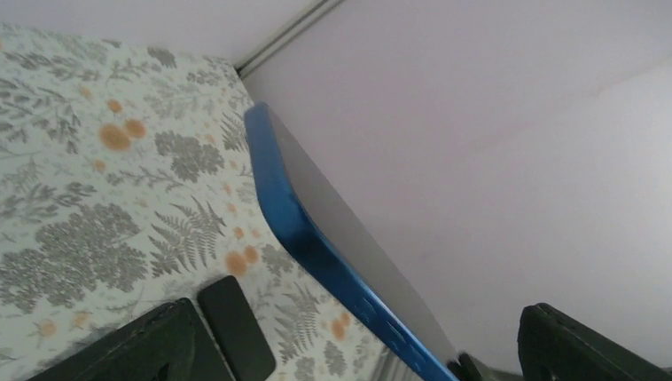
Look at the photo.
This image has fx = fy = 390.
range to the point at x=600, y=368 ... 0.062 m
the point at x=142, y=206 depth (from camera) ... 0.495 m
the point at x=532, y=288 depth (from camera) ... 0.784 m
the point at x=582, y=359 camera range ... 0.067 m
